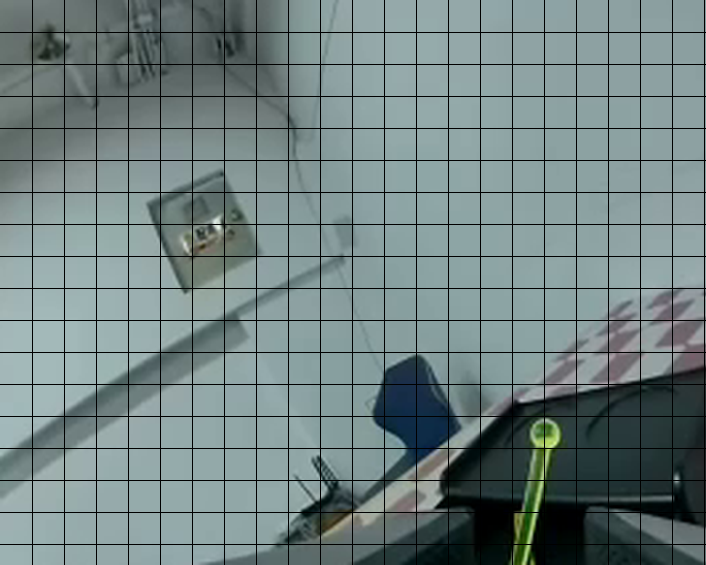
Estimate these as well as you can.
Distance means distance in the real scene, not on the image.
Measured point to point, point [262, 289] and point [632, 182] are 2.06 metres apart.
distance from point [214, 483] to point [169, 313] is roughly 0.94 metres
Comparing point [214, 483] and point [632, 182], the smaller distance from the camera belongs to point [632, 182].
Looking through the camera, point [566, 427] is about 0.30 metres away.
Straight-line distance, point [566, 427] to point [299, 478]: 2.26 metres.
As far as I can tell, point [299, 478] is 2.27 metres from the camera.
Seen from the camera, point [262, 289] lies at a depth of 2.40 metres.
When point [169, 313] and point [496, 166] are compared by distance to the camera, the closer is point [496, 166].
